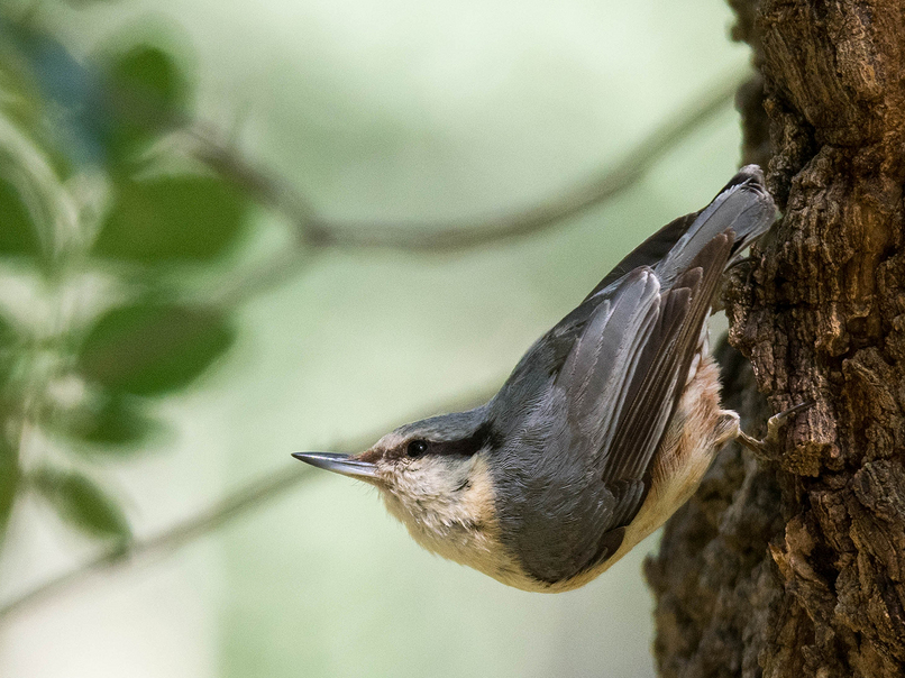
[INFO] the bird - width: 48 mm.
